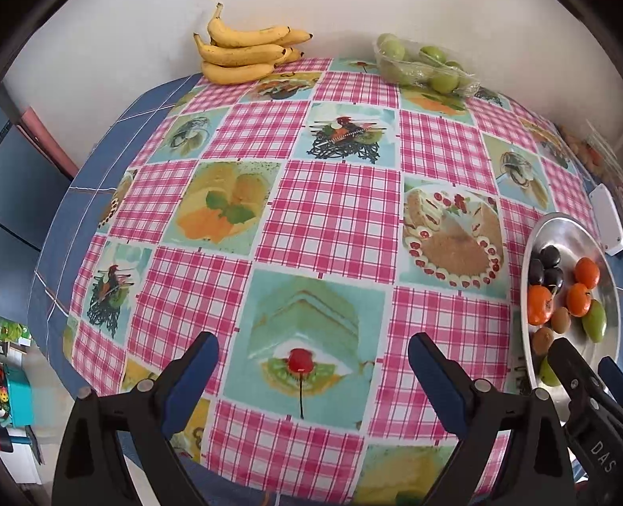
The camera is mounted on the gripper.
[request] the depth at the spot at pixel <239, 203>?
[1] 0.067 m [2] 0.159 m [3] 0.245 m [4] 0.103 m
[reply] [3] 0.245 m
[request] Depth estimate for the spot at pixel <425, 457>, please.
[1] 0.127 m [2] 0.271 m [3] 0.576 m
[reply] [1] 0.127 m
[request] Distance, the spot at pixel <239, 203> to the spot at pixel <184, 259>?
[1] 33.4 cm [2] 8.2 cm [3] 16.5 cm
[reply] [2] 8.2 cm
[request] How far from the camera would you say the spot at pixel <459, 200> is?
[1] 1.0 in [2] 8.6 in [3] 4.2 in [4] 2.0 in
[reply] [2] 8.6 in
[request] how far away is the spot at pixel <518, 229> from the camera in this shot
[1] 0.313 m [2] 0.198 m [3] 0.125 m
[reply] [2] 0.198 m
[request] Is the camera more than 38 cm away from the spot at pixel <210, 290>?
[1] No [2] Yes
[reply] [1] No
